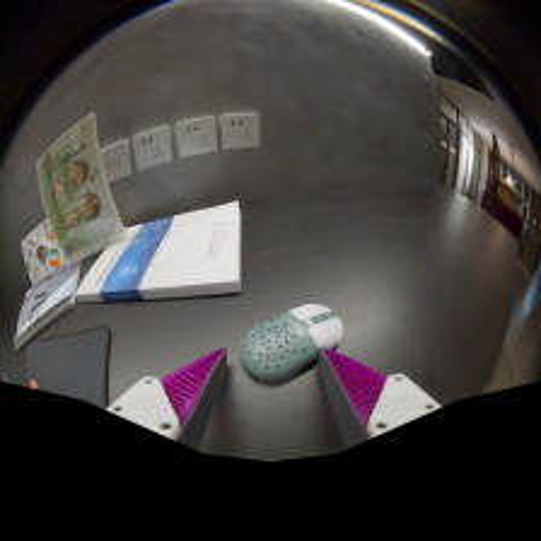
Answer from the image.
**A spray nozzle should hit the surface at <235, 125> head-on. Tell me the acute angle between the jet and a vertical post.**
89 deg

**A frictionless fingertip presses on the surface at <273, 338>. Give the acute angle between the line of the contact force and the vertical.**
11 deg

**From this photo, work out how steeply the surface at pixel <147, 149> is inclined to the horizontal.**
89 deg

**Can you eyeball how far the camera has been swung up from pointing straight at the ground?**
51 deg

